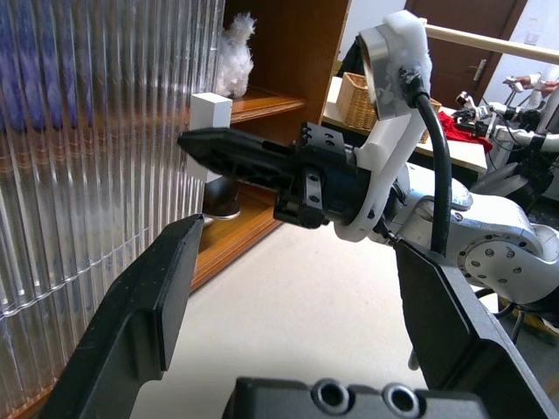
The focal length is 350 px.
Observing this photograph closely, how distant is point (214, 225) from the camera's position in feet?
1.364

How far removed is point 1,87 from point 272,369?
25.6cm

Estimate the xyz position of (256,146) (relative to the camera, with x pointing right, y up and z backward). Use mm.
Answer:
(-14, 38, -205)

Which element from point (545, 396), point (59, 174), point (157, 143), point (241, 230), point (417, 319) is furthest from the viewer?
point (241, 230)

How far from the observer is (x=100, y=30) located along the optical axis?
0.490ft

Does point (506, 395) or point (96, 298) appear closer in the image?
point (506, 395)

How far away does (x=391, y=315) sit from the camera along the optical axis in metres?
0.364

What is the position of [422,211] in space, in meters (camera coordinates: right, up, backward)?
(0.090, -0.001, -0.216)

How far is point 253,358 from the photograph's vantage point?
287mm

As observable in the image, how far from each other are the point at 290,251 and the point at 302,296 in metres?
0.076

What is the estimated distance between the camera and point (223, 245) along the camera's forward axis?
376mm

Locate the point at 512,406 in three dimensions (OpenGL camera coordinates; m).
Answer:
(0.045, -0.038, -0.065)

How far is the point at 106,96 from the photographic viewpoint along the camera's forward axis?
0.165 meters

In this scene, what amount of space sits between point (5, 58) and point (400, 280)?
0.523 feet

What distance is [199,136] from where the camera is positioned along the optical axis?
207 millimetres

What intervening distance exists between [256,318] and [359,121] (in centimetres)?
87.3

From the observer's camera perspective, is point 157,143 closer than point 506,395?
No

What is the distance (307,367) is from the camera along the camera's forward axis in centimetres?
29.0

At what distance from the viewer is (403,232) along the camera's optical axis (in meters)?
0.224

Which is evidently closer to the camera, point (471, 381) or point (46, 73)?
point (471, 381)

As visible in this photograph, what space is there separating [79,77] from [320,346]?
276 millimetres

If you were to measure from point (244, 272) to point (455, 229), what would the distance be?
229 mm

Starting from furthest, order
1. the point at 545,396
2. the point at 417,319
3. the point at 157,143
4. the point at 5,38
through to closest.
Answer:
the point at 157,143
the point at 5,38
the point at 417,319
the point at 545,396
